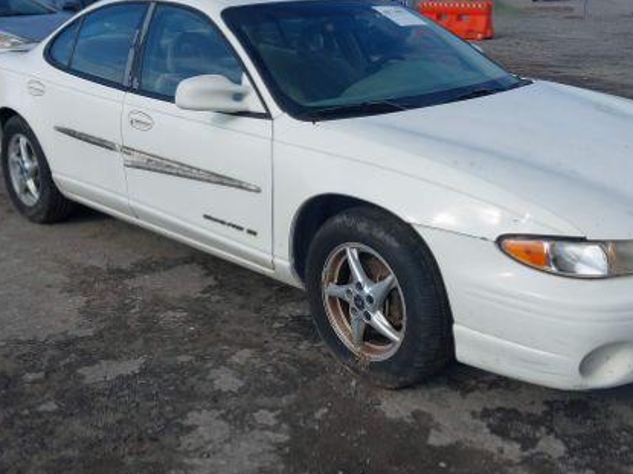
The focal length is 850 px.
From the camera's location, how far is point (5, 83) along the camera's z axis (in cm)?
533

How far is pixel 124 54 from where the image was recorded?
445 cm

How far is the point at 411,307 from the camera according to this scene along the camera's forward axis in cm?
308

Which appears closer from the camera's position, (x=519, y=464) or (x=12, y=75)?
(x=519, y=464)

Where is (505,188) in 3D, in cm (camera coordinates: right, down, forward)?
(65, -17, 292)

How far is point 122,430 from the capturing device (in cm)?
316

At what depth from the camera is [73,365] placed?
365cm

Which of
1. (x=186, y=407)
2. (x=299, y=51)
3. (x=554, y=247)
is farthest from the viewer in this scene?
(x=299, y=51)

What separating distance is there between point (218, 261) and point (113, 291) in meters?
0.62

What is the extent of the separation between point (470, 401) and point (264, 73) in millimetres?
1629

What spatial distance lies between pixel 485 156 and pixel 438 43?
1470 mm

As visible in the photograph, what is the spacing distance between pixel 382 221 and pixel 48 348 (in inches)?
65.3

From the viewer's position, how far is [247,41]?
3.85 meters

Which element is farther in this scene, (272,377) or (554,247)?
(272,377)

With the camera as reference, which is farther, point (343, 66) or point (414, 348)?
point (343, 66)

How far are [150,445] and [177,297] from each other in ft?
4.29

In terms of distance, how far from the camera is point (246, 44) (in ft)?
12.6

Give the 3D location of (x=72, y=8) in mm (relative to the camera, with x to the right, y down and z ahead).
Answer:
(-3422, -3211, 11973)

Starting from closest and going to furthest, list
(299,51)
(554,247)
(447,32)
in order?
(554,247) < (299,51) < (447,32)

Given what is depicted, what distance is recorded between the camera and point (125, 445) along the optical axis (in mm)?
3069

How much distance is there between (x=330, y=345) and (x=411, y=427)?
0.56 m

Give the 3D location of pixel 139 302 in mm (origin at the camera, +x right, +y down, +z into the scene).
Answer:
(-871, 321, 4273)

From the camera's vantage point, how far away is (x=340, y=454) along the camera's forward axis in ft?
9.74
